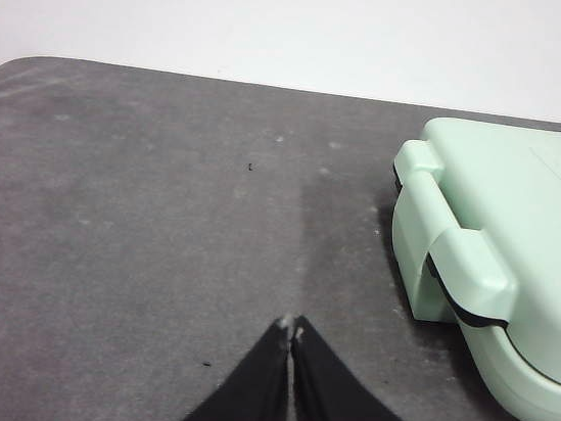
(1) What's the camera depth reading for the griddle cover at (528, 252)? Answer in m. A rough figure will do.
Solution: 0.23 meters
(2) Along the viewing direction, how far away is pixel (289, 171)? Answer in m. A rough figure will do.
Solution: 0.46 meters
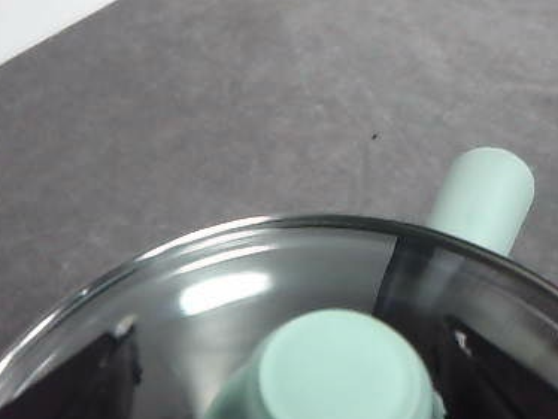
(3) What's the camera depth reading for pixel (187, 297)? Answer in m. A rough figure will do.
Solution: 0.19 meters
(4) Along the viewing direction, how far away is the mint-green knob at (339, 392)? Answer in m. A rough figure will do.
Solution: 0.11 meters
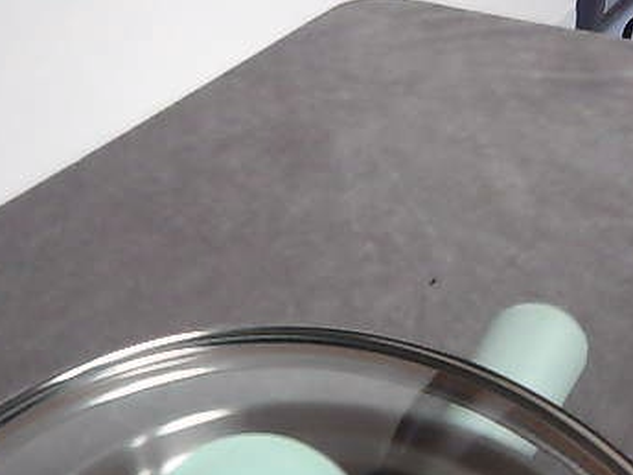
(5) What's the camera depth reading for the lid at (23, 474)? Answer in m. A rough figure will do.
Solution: 0.16 meters
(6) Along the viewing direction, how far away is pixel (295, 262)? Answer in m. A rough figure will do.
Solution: 0.50 meters
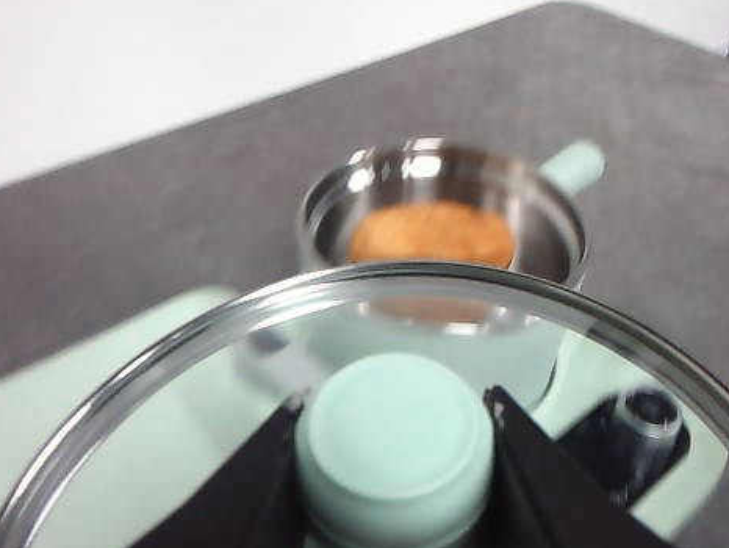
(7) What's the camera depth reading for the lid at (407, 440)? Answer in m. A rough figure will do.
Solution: 0.10 meters
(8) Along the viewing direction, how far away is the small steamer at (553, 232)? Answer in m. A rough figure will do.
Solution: 0.41 meters
